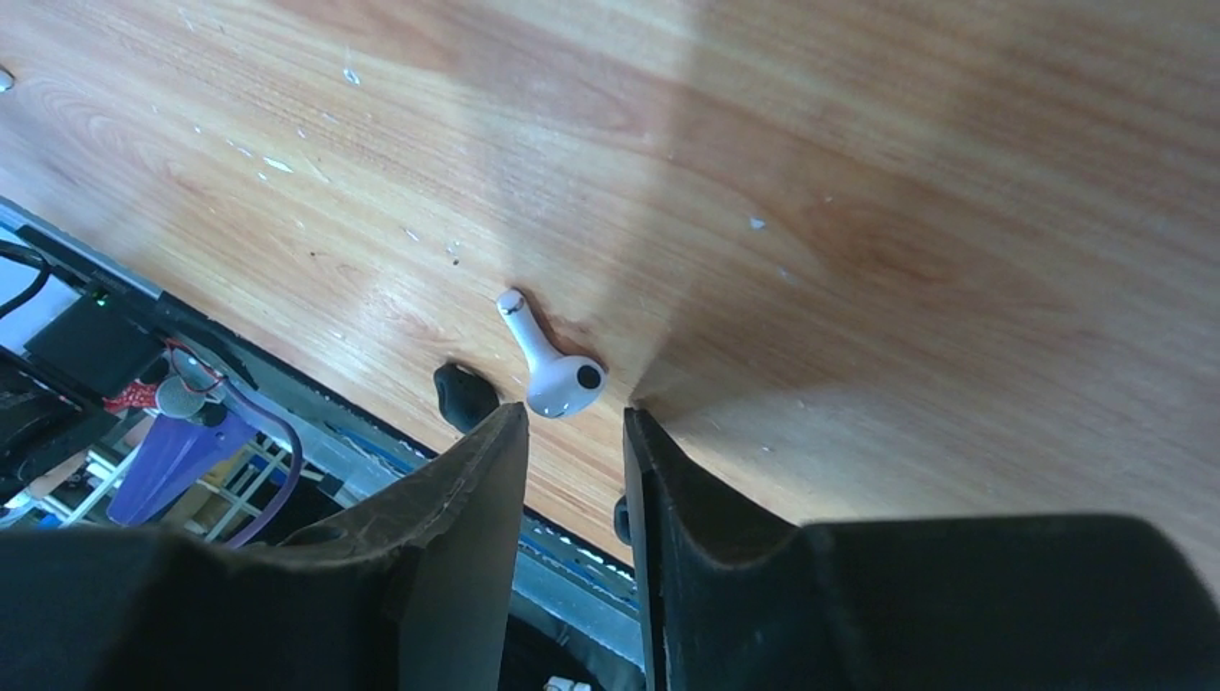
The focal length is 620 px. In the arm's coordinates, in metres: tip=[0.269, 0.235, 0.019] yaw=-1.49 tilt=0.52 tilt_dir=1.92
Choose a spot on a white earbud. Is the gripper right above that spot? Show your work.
White earbud: at (554, 377)
Where the gripper would land: (593, 393)
Error right in the image ≈ -0.005 m
Error up in the image ≈ 0.015 m
Image right, in the arm's axes = (cos(yaw), sin(yaw)) = (cos(-1.49), sin(-1.49)) = (0.081, -0.997)
Image up, in the arm's axes = (-sin(yaw), cos(yaw)) = (0.997, 0.081)
Move = error right · image right + error up · image up = -0.005 · (0.081, -0.997) + 0.015 · (0.997, 0.081) = (0.015, 0.006) m
New position = tip + move = (0.269, 0.235) + (0.015, 0.006) = (0.284, 0.241) m
Distance to move = √(0.015² + 0.006²) = 0.016 m
Lined up (within 0.02 m)? 0.016 < 0.02, so yes
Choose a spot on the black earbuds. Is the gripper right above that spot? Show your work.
Black earbuds: at (465, 393)
Where the gripper would land: (593, 393)
Error right in the image ≈ -0.041 m
Error up in the image ≈ -0.028 m
Image right, in the arm's axes = (cos(yaw), sin(yaw)) = (cos(-1.49), sin(-1.49)) = (0.081, -0.997)
Image up, in the arm's axes = (-sin(yaw), cos(yaw)) = (0.997, 0.081)
Move = error right · image right + error up · image up = -0.041 · (0.081, -0.997) + (-0.028) · (0.997, 0.081) = (-0.031, 0.039) m
New position = tip + move = (0.269, 0.235) + (-0.031, 0.039) = (0.238, 0.274) m
Distance to move = √((-0.031)² + 0.039²) = 0.050 m
Lined up (within 0.02 m)? 0.050 ≥ 0.02, so no
